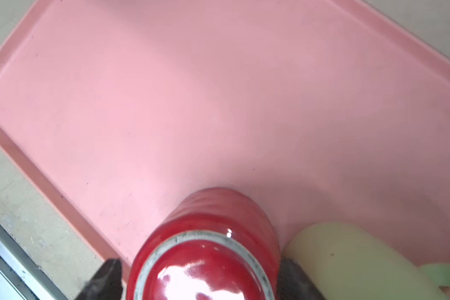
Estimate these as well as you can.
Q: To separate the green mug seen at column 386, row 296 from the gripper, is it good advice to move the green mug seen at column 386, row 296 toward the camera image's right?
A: Yes.
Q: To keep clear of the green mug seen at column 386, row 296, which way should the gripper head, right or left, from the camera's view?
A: Left.
